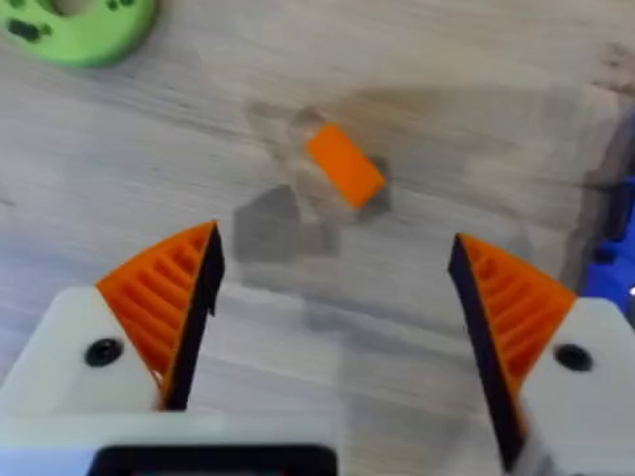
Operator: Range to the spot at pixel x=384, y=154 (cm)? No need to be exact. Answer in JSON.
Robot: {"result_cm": 31}
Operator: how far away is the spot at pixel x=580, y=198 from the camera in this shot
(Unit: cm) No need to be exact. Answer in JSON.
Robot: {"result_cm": 31}
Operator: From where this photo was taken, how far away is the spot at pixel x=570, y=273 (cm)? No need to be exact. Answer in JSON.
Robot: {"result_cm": 32}
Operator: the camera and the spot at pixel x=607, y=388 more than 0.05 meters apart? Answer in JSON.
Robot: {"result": true}
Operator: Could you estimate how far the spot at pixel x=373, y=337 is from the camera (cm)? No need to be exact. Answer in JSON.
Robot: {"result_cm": 33}
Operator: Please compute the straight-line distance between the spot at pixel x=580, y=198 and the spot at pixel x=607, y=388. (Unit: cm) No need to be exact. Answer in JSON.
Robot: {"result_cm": 24}
